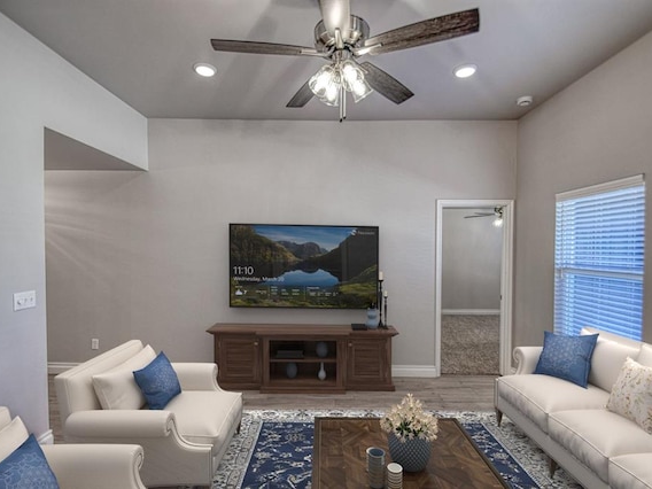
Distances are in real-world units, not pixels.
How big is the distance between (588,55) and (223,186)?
12.1 feet

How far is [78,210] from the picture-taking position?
4225 mm

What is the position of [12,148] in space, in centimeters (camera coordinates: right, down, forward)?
(-215, -65, 234)

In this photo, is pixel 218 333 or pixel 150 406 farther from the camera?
pixel 218 333

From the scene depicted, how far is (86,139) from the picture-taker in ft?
10.2

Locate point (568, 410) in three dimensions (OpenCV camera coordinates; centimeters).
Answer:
(161, 110, 240)

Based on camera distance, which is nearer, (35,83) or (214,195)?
(35,83)

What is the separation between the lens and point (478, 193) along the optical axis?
4.33m

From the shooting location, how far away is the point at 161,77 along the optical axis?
3.16 meters

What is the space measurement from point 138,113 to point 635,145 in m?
4.73

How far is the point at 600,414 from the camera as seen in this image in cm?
226

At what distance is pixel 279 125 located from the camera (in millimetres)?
4242

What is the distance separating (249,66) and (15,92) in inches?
66.3

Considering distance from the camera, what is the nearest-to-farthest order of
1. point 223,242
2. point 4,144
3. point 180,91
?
1. point 4,144
2. point 180,91
3. point 223,242

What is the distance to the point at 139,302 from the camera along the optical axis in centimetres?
422

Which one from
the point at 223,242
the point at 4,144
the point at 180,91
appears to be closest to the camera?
the point at 4,144

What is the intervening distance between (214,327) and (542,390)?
3131 millimetres

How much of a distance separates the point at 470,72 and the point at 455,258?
578 cm

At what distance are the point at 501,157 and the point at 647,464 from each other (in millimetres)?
3350

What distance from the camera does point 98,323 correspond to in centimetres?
421

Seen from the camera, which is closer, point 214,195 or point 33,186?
point 33,186

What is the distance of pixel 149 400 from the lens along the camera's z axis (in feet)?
7.55

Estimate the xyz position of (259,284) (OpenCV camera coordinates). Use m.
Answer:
(-0.79, 0.47, 4.16)
